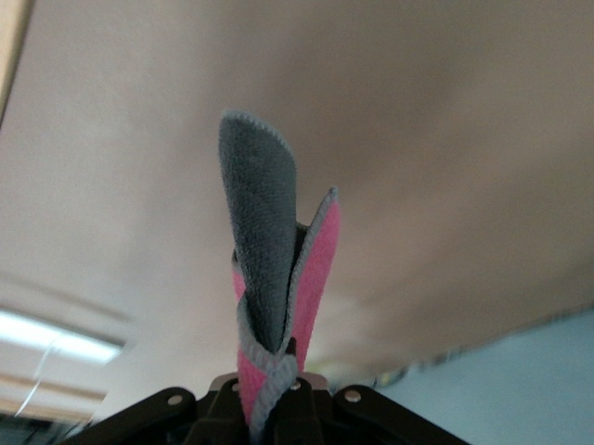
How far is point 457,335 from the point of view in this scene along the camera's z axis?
69.8cm

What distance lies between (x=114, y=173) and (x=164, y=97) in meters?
0.119

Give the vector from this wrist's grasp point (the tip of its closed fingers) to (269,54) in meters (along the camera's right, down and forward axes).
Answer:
(-0.014, -0.202, 0.135)

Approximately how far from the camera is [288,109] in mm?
337

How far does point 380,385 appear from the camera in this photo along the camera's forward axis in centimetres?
95.4

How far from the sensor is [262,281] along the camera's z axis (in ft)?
0.403

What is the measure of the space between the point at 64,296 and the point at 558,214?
72.5 centimetres

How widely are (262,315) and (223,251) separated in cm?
38.1

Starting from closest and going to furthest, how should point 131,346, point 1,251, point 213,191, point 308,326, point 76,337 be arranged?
1. point 308,326
2. point 213,191
3. point 1,251
4. point 76,337
5. point 131,346

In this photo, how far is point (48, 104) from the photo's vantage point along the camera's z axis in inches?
13.08

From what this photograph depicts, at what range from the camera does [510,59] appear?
30.0cm

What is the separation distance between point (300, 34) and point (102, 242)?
14.48 inches

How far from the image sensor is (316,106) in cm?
33.4

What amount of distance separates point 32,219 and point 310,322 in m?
0.438

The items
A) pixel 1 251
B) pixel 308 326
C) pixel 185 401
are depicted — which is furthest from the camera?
pixel 1 251

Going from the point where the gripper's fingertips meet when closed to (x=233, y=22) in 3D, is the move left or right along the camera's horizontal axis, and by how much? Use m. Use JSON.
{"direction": "left", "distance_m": 0.041}

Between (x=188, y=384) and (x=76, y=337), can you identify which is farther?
(x=188, y=384)

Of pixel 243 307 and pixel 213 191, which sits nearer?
pixel 243 307

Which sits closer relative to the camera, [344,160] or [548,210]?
[344,160]

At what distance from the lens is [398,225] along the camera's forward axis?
0.456 metres

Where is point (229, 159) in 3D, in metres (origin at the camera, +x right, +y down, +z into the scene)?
(-0.025, -0.023, 0.128)

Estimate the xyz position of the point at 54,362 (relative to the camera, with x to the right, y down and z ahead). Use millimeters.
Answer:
(-546, 310, 792)

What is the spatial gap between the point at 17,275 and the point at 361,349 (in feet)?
2.042

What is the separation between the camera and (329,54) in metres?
0.299

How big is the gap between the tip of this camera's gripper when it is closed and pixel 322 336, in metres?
0.569

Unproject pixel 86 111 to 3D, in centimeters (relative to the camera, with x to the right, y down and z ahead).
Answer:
(-20.2, -10.7, 33.8)

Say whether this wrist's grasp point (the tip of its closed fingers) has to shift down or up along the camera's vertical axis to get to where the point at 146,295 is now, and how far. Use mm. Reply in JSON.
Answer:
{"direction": "down", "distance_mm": 55}
